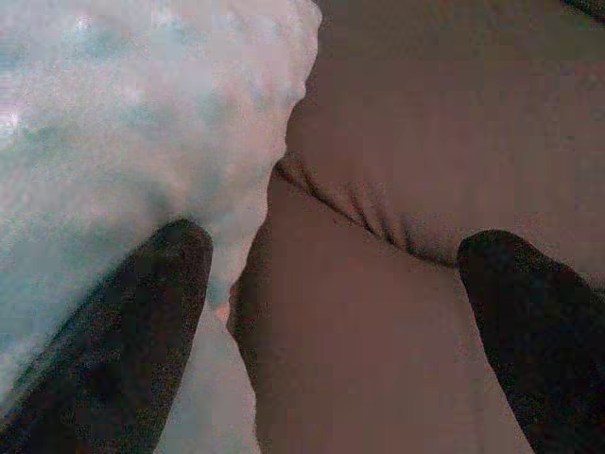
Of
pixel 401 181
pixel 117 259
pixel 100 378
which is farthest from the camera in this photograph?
pixel 401 181

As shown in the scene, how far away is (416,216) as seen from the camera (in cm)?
25.4

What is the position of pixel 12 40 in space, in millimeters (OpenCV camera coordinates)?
(-54, -34, 70)

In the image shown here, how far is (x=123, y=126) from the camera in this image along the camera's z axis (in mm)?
80

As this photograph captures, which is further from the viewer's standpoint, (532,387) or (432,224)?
(432,224)

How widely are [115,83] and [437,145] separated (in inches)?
8.96

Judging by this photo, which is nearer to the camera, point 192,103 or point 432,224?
point 192,103

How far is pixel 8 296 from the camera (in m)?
0.066

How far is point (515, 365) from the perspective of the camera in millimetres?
77

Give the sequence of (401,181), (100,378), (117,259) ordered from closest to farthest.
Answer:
(100,378), (117,259), (401,181)

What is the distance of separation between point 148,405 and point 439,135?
0.824 feet

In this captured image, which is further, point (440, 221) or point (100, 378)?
point (440, 221)

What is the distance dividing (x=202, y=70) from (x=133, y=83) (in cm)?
2.2

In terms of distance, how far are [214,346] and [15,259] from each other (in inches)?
2.04

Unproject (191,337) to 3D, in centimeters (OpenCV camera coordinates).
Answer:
(-2.5, 2.6, 8.6)

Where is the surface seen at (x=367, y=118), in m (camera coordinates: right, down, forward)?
(0.043, -0.069, 0.249)

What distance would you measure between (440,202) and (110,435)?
241 millimetres

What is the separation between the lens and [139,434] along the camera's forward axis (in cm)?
6.4

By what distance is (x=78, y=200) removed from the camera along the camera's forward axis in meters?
0.072

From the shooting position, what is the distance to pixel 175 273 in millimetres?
75

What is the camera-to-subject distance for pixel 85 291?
7.2cm

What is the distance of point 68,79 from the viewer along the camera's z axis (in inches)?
2.90
